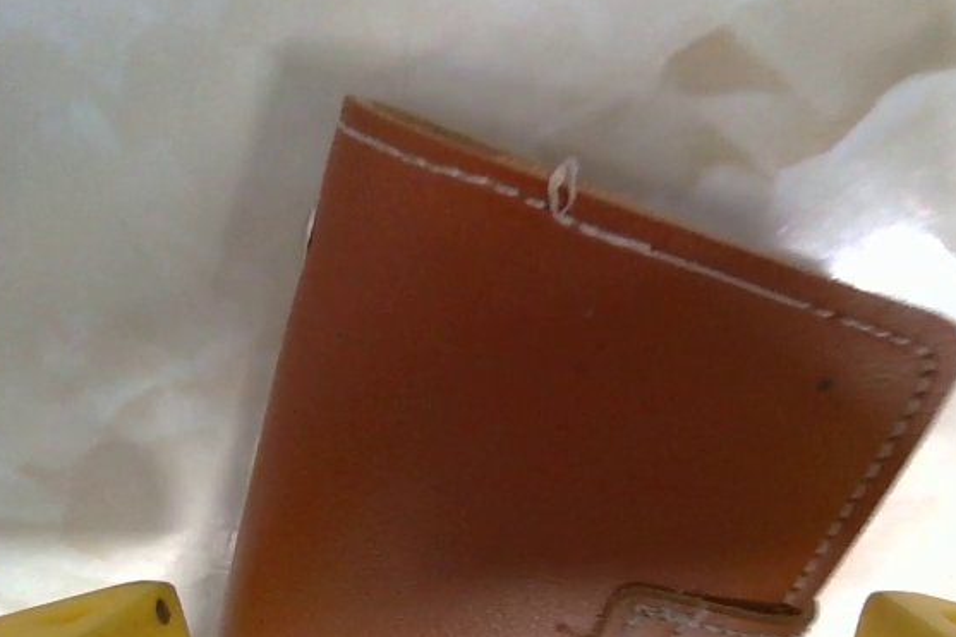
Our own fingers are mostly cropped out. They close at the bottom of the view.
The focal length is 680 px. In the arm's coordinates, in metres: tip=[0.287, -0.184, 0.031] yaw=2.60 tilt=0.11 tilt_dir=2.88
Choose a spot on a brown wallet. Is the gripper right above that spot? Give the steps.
Brown wallet: pixel (582, 438)
Going straight down, the gripper lands at: (521, 621)
Error right in the image ≈ 0.006 m
Error up in the image ≈ 0.031 m
Image right, in the arm's axes = (cos(yaw), sin(yaw)) = (cos(2.60), sin(2.60)) = (-0.857, 0.516)
Image up, in the arm's axes = (-sin(yaw), cos(yaw)) = (-0.516, -0.857)
Move = error right · image right + error up · image up = 0.006 · (-0.857, 0.516) + 0.031 · (-0.516, -0.857) = (-0.021, -0.023) m
Target = tip + move = (0.287, -0.184) + (-0.021, -0.023) = (0.266, -0.207) m
Length of the move = √((-0.021)² + (-0.023)²) = 0.031 m
Lined up (within 0.02 m)? 0.031 ≥ 0.02, so no
